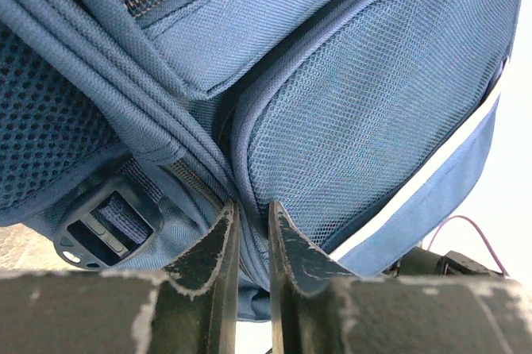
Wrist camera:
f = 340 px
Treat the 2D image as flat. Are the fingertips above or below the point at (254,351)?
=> In the 2D image, the fingertips are above the point at (254,351).
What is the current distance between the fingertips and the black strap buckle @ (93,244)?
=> Estimated at 2.9 inches.
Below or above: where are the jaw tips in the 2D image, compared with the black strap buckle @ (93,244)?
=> The jaw tips appear above the black strap buckle @ (93,244) in the 2D image.
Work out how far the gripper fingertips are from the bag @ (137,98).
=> Around 2.7 inches to the bag.
